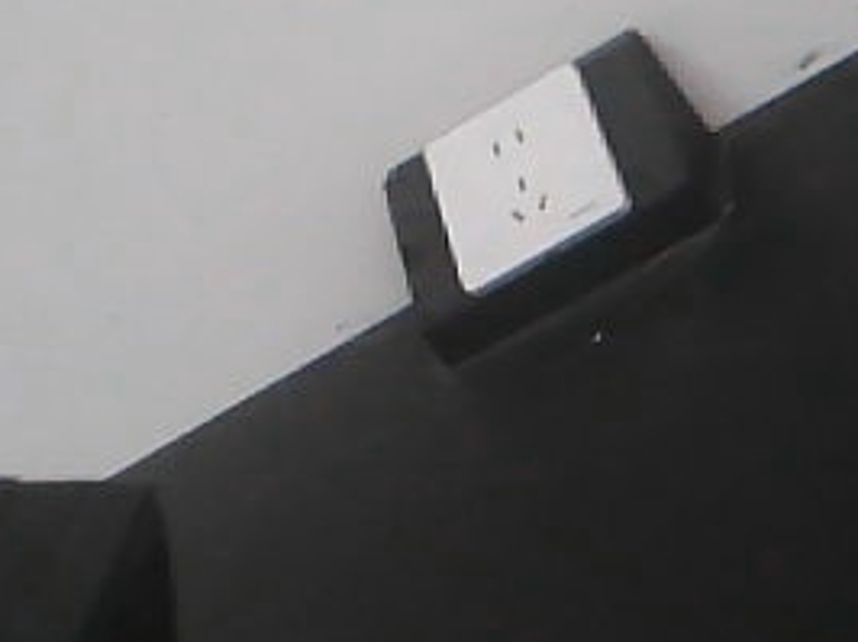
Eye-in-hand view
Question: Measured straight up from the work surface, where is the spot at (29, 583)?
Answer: Approximately 252 millimeters.

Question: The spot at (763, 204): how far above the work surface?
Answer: Approximately 0 millimeters.

